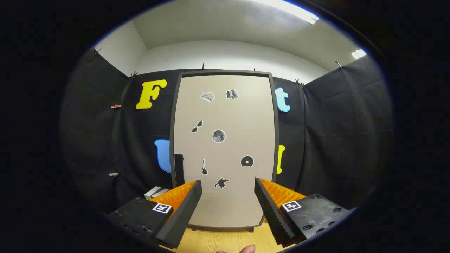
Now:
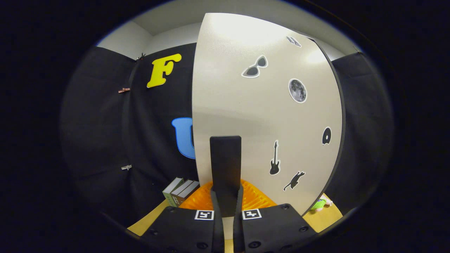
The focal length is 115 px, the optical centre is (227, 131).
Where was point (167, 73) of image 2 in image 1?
[153, 98]
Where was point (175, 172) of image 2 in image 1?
[155, 182]
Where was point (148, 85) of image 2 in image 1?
[137, 107]
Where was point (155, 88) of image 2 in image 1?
[143, 110]
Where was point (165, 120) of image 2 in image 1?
[148, 139]
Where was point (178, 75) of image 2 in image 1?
[162, 101]
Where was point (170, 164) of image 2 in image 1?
[150, 176]
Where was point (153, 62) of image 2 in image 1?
[143, 84]
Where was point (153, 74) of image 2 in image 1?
[142, 97]
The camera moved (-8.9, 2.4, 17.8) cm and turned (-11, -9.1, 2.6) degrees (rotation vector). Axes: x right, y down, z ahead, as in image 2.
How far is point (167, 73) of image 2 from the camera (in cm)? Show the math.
Match in image 1: (153, 98)
Lens distortion: too large to triangulate
Depth by eye ≈ 64.3 cm
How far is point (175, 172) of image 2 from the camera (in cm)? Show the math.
Match in image 1: (155, 182)
Lens distortion: too large to triangulate
Depth by eye ≈ 73.1 cm
